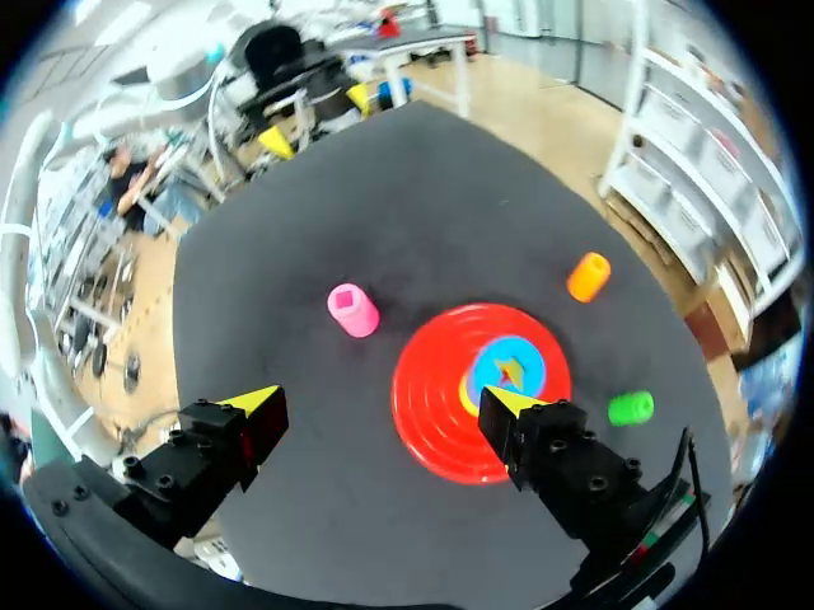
Operator: The pink cylinder seen at 351,308 — how wide is it in reality in centimeters? Round it. Answer in JSON.
Robot: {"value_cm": 4}
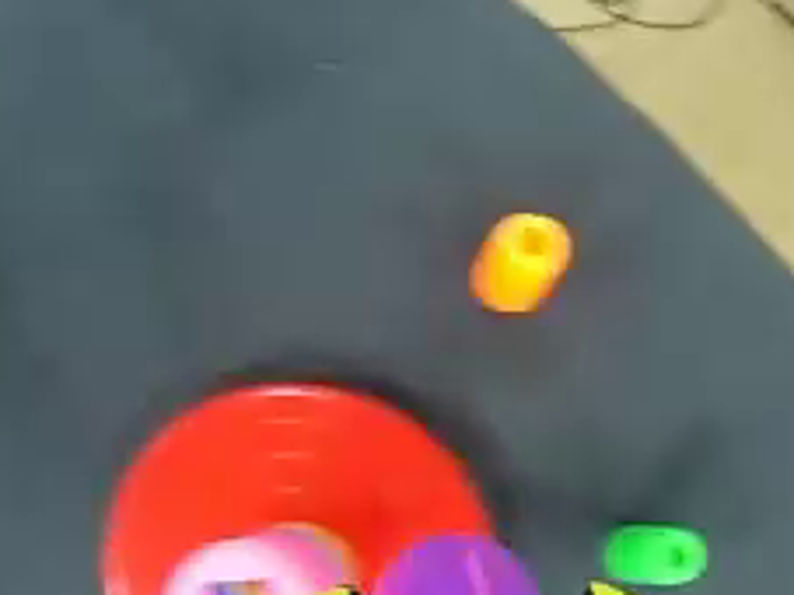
Operator: The orange cylinder seen at 519,267 — how wide is it in reality in centimeters? Round it. Answer in JSON.
Robot: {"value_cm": 4}
